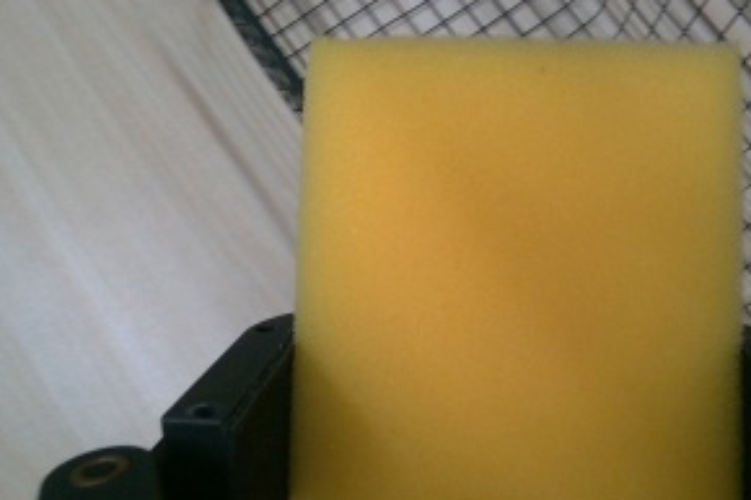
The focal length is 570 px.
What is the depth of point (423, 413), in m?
0.08
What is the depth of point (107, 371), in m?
0.23
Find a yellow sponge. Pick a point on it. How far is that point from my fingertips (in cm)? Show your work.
Where the fingertips would meet: at (491, 338), depth ≈ 11.2 cm
Yellow sponge: at (514, 428), depth ≈ 8.1 cm
Ahead = object depth - fingertip depth = 8.1 - 11.2 = -3.1 cm
Right of the fingertips ≈ 0.1 cm
Down from the fingertips ≈ 1.1 cm
Total distance = √(ahead² + right² + down²) = √((-3.1)² + 0.1² + 1.1²) = 3.3 cm
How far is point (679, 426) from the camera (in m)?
0.08
